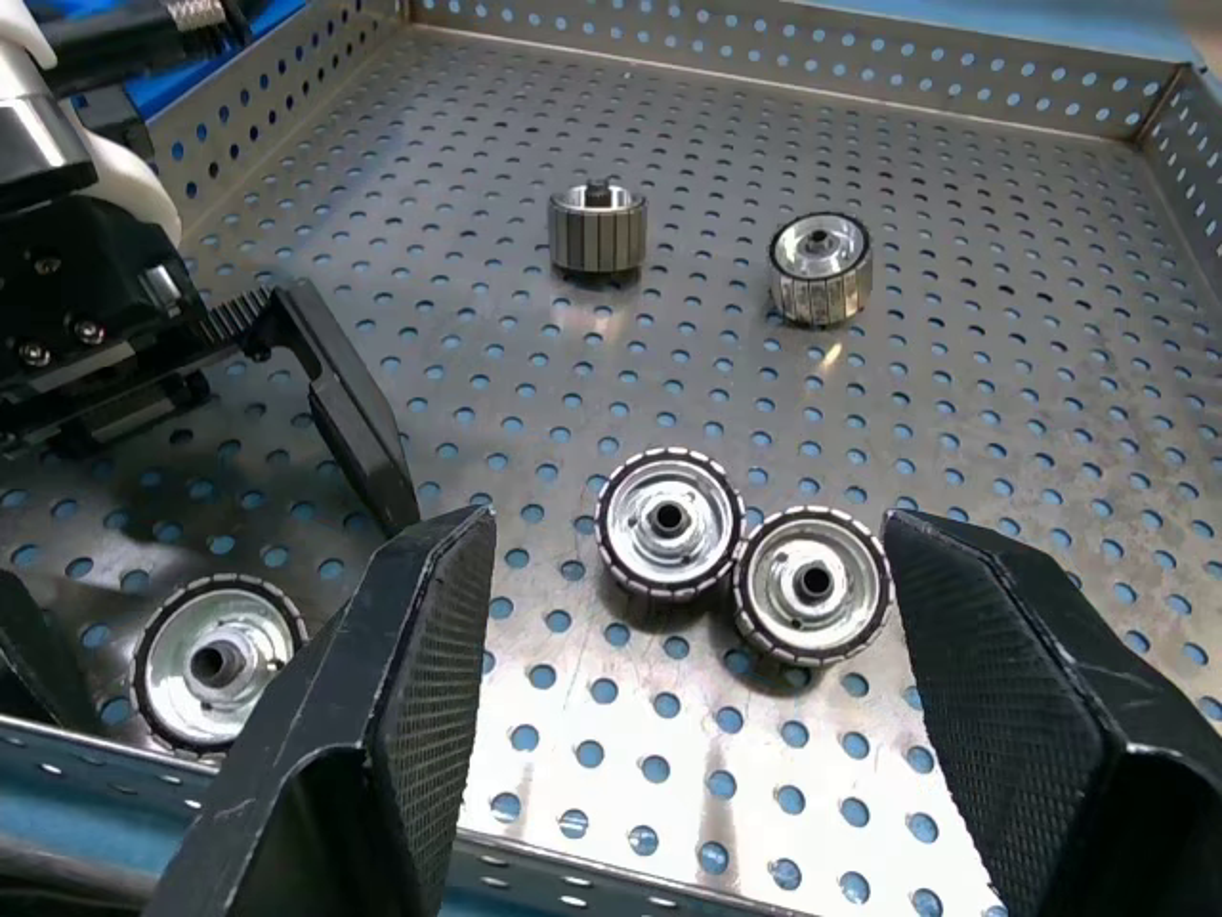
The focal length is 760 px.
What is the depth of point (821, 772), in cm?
17.3
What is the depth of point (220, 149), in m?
0.297
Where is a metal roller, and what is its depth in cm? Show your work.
Location: (596, 218)
Edge pixels: (548, 226), (646, 226)
Size in pixels = 646 - 548 = 98 px
Physical size ~ 3.5 cm
Distance from the camera = focal length * physical size / size in pixels = 760 * 3.5 / 98 = 27.1 cm
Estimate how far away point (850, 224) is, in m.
0.269
